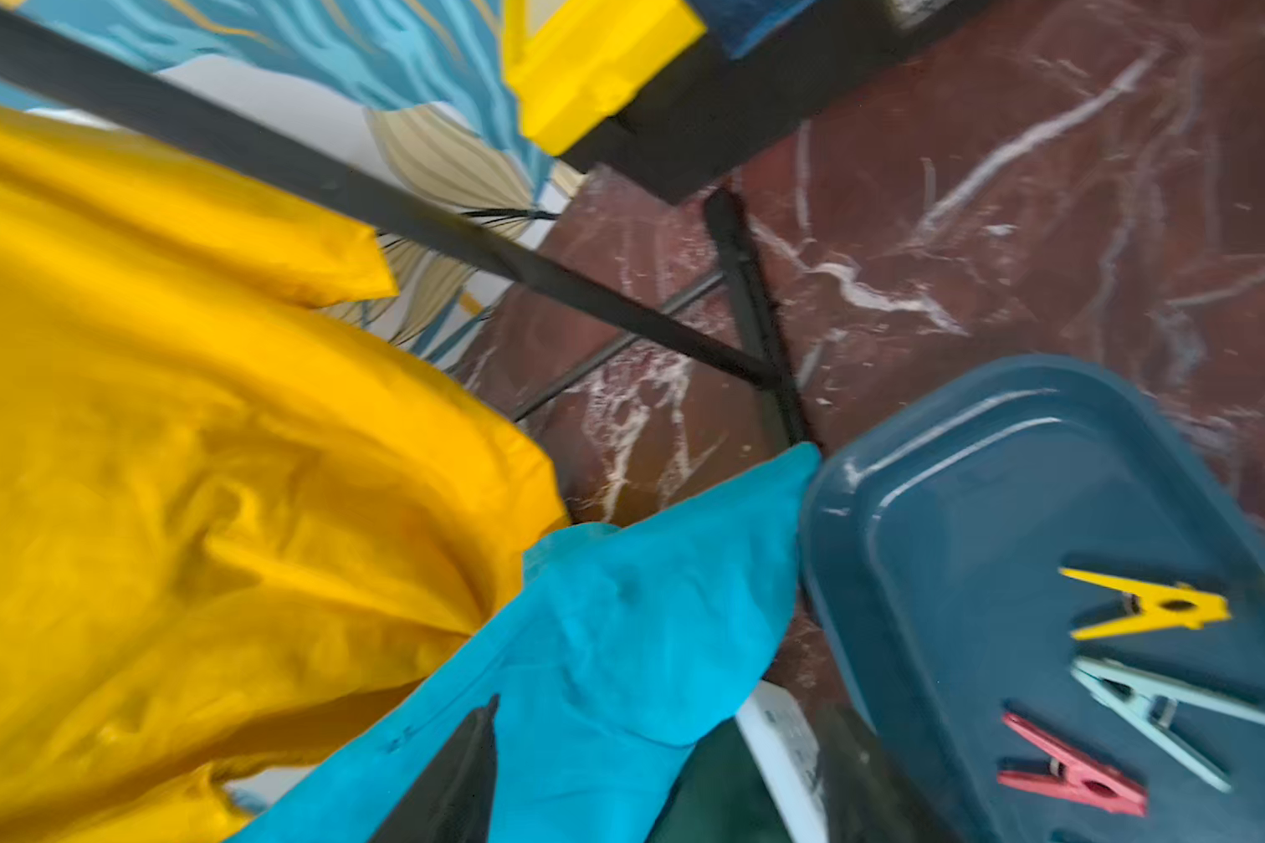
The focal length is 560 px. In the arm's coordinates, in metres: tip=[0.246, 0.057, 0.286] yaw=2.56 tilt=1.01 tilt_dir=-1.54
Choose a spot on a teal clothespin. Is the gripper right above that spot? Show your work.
Teal clothespin: at (1150, 699)
Where the gripper would land: (1017, 649)
Error right in the image ≈ 0.049 m
Error up in the image ≈ -0.017 m
Image right, in the arm's axes = (cos(yaw), sin(yaw)) = (cos(2.56), sin(2.56)) = (-0.836, 0.549)
Image up, in the arm's axes = (-sin(yaw), cos(yaw)) = (-0.549, -0.836)
Move = error right × image right + error up × image up = 0.049 × (-0.836, 0.549) + (-0.017) × (-0.549, -0.836) = (-0.032, 0.041) m
Goal = tip + move = (0.246, 0.057) + (-0.032, 0.041) = (0.214, 0.098) m
Distance to move = √((-0.032)² + 0.041²) = 0.052 m
Lined up (within 0.02 m)? 0.052 ≥ 0.02, so no
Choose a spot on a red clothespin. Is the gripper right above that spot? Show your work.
Red clothespin: at (1078, 779)
Where the gripper would land: (1017, 649)
Error right in the image ≈ 0.018 m
Error up in the image ≈ -0.051 m
Image right, in the arm's axes = (cos(yaw), sin(yaw)) = (cos(2.56), sin(2.56)) = (-0.836, 0.549)
Image up, in the arm's axes = (-sin(yaw), cos(yaw)) = (-0.549, -0.836)
Move = error right × image right + error up × image up = 0.018 × (-0.836, 0.549) + (-0.051) × (-0.549, -0.836) = (0.013, 0.053) m
Goal = tip + move = (0.246, 0.057) + (0.013, 0.053) = (0.259, 0.110) m
Distance to move = √(0.013² + 0.053²) = 0.055 m
Lined up (within 0.02 m)? 0.055 ≥ 0.02, so no
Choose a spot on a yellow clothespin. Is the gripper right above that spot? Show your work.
Yellow clothespin: at (1179, 605)
Where the gripper would land: (1017, 649)
Error right in the image ≈ 0.066 m
Error up in the image ≈ 0.020 m
Image right, in the arm's axes = (cos(yaw), sin(yaw)) = (cos(2.56), sin(2.56)) = (-0.836, 0.549)
Image up, in the arm's axes = (-sin(yaw), cos(yaw)) = (-0.549, -0.836)
Move = error right × image right + error up × image up = 0.066 × (-0.836, 0.549) + 0.020 × (-0.549, -0.836) = (-0.066, 0.020) m
Goal = tip + move = (0.246, 0.057) + (-0.066, 0.020) = (0.180, 0.077) m
Distance to move = √((-0.066)² + 0.020²) = 0.069 m
Lined up (within 0.02 m)? 0.069 ≥ 0.02, so no
